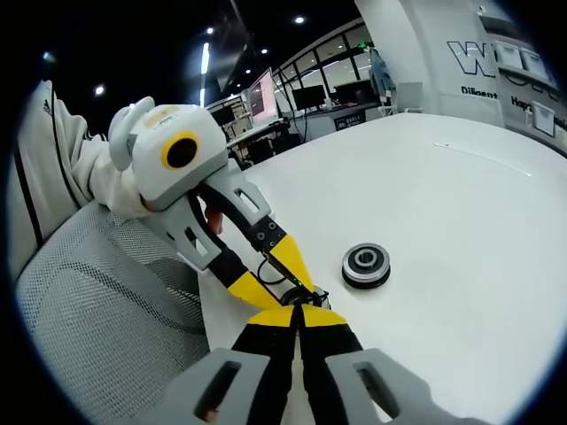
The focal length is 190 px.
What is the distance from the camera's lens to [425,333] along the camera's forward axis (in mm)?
90

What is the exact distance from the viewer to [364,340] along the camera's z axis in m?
0.107

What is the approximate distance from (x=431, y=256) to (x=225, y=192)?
0.636 ft

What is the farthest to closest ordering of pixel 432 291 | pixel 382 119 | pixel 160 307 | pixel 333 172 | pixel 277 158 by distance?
pixel 382 119 > pixel 277 158 > pixel 333 172 > pixel 160 307 > pixel 432 291

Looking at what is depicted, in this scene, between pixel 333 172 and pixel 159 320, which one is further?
pixel 333 172

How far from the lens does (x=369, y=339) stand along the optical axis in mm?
106

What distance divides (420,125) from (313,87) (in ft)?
7.806

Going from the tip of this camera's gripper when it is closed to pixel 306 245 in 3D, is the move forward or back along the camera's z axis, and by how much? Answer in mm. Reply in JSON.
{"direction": "forward", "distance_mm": 90}

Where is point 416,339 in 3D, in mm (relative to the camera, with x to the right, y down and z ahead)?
(88, 87, 89)

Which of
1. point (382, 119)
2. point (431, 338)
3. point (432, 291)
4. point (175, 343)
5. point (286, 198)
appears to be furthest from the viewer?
point (382, 119)

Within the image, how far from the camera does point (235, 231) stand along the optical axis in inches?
11.64

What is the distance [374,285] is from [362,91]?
2.722 meters

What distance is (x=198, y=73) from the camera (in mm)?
2838

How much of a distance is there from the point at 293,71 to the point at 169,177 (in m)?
5.466

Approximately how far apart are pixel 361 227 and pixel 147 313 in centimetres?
26.7

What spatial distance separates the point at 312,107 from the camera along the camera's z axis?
247.0cm

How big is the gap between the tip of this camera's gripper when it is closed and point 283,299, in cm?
2.0

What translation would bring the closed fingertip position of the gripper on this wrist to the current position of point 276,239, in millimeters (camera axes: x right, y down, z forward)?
(-16, -45, 13)

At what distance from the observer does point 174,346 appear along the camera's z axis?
0.445ft

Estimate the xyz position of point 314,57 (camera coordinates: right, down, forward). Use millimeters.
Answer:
(504, -3744, 3161)

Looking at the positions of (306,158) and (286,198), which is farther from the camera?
(306,158)

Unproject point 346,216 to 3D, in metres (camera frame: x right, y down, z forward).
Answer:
(0.070, -0.001, 0.236)

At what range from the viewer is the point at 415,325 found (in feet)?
0.324

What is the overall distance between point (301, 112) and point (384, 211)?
2831mm

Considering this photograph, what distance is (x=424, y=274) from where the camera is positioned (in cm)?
13.0

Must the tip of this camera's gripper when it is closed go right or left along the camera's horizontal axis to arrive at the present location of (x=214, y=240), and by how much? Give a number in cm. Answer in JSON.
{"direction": "left", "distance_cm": 6.2}

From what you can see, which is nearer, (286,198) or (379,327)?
(379,327)
